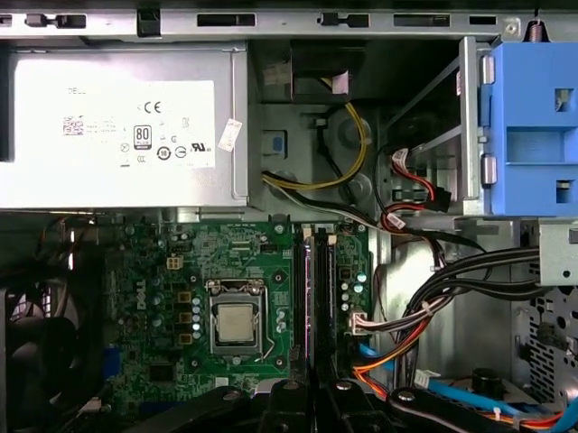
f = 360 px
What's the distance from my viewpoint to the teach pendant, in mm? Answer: I don't see a teach pendant.
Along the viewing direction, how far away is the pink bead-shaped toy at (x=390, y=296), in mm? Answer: I can't spot any pink bead-shaped toy.
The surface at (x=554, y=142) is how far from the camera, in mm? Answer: It's roughly 167 mm from the lens.
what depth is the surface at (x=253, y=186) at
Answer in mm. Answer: Roughly 207 mm from the viewpoint.
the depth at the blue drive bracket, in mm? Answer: Approximately 165 mm.
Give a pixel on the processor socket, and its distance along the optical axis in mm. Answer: (x=235, y=322), 309 mm
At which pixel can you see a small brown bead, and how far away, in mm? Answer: I can't see the small brown bead here.
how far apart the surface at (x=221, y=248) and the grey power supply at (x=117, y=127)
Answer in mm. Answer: I'd say 160 mm.
